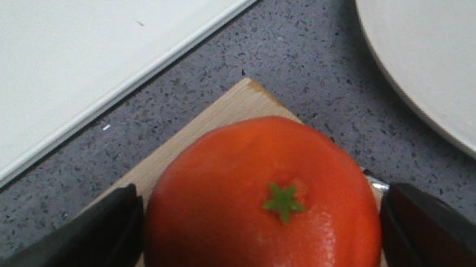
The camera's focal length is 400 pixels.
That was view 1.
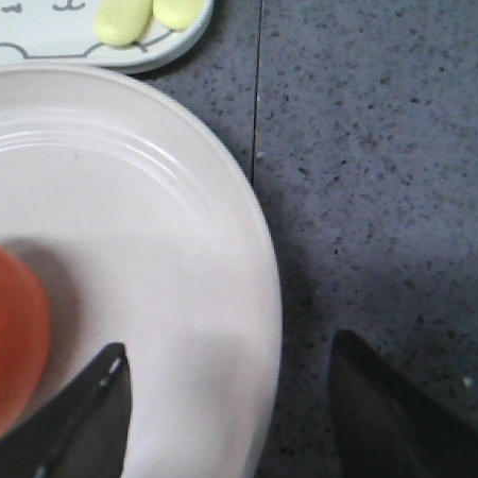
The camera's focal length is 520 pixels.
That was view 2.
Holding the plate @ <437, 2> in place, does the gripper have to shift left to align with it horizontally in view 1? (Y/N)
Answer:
N
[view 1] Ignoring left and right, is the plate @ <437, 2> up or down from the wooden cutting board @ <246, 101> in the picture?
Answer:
up
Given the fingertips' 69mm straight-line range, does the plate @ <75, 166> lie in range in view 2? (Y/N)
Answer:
N
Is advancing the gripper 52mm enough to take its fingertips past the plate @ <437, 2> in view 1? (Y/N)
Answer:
N
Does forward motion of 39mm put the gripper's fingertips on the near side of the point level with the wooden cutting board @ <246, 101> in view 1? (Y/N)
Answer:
Y
